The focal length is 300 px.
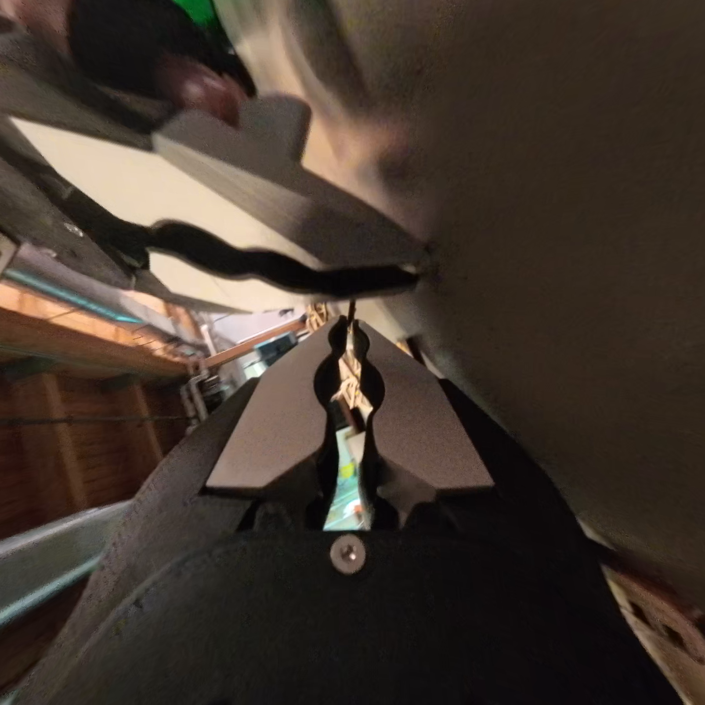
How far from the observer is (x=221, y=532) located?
5.6cm

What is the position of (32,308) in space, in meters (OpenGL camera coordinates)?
(-3.155, 0.436, -2.916)

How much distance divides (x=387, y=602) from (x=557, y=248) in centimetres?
5.7

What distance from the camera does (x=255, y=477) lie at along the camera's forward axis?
0.066 meters

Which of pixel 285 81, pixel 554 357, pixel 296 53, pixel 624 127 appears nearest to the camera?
pixel 624 127

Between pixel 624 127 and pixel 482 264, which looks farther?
pixel 482 264

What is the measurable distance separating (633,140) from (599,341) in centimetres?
2.3

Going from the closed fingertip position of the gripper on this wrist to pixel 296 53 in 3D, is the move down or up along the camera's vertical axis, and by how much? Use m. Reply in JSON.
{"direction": "up", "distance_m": 0.093}

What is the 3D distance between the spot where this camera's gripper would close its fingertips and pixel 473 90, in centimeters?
11.3

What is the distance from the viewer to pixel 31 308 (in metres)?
2.916

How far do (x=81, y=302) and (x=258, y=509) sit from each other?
4013mm

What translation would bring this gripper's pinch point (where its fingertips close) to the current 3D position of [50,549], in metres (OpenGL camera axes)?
(-2.006, -1.323, -1.812)

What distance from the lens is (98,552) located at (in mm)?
2265

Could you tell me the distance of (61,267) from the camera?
2.765m

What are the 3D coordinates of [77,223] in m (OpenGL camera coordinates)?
(-0.089, 0.042, -0.095)

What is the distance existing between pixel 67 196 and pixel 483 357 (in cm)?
13.1

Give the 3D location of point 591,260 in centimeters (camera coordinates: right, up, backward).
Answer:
(3.0, 1.1, -3.7)

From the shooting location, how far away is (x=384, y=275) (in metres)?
0.089

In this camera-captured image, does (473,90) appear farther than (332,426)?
No

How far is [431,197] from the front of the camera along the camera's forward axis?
64mm

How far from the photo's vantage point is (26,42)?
0.211 ft

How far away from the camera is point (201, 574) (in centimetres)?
4.7

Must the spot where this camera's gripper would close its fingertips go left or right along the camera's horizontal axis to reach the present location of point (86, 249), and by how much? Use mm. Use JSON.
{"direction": "left", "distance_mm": 96}

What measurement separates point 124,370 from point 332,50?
485.2 centimetres

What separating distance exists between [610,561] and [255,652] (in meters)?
0.069

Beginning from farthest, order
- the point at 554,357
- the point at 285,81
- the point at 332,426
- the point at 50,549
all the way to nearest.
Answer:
the point at 50,549, the point at 285,81, the point at 332,426, the point at 554,357

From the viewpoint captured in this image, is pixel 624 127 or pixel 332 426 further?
pixel 332 426
